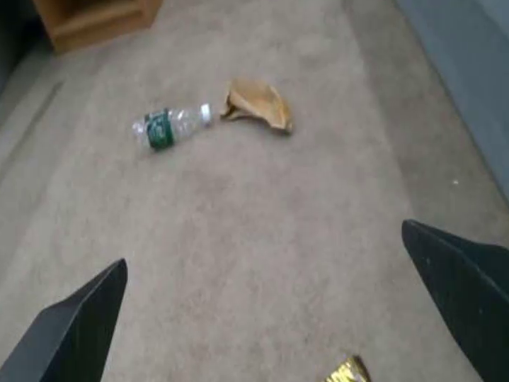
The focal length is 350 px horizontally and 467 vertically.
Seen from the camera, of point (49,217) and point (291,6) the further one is point (291,6).
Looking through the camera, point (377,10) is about 940 mm away.
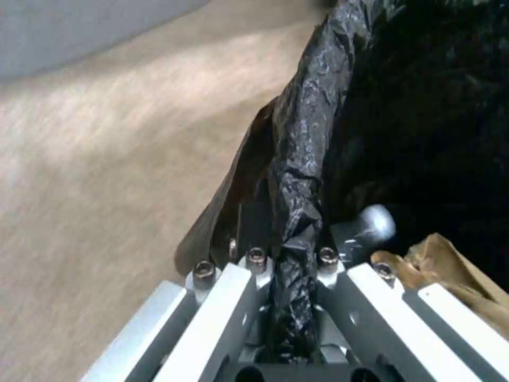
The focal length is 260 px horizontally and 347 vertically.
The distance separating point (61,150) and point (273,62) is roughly 432 mm.
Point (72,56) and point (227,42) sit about 287 mm from each other.
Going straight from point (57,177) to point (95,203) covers 48 mm.
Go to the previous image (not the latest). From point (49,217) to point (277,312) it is 539 mm.
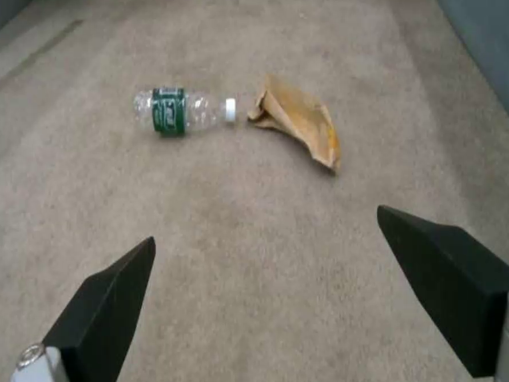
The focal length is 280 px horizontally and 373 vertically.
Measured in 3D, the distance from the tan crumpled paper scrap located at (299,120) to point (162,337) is 302 mm.
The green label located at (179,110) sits 465 mm from the camera.
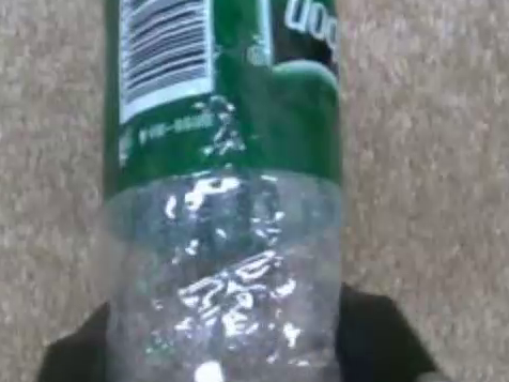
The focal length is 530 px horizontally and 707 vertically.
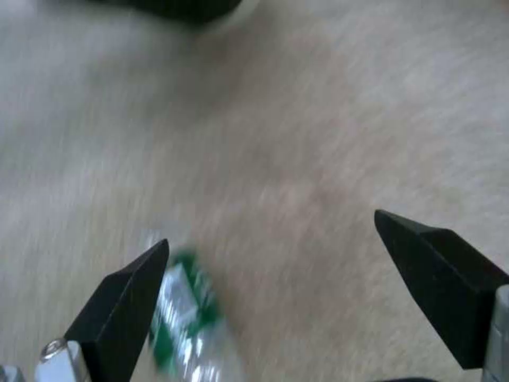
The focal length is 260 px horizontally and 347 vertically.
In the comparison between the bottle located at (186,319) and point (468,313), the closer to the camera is point (468,313).
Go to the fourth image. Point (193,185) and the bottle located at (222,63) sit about 17 mm from each other.
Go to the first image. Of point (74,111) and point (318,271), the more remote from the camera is point (74,111).
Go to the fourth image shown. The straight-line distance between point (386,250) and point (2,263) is 102 mm.
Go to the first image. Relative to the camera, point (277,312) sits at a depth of 491 mm.
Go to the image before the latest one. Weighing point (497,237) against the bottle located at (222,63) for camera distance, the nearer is the bottle located at (222,63).
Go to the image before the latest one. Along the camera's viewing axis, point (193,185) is 94 mm out.
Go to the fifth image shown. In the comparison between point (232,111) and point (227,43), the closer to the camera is point (232,111).
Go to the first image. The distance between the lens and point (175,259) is 588 mm.
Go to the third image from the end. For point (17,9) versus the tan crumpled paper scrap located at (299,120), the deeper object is point (17,9).
